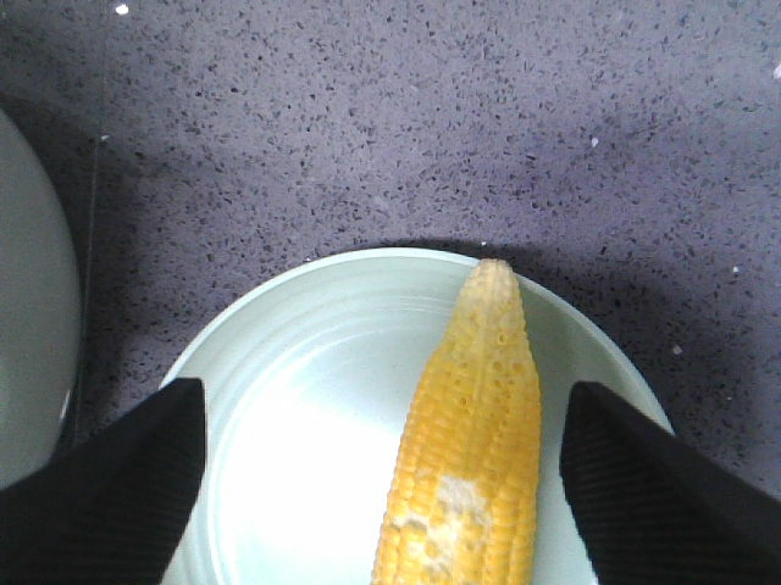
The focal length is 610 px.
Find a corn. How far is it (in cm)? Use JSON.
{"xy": [459, 523], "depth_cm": 15.9}
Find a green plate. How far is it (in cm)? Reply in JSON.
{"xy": [310, 365], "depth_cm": 22.2}
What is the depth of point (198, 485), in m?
0.109
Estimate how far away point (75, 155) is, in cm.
25.1
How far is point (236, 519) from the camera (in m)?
0.223
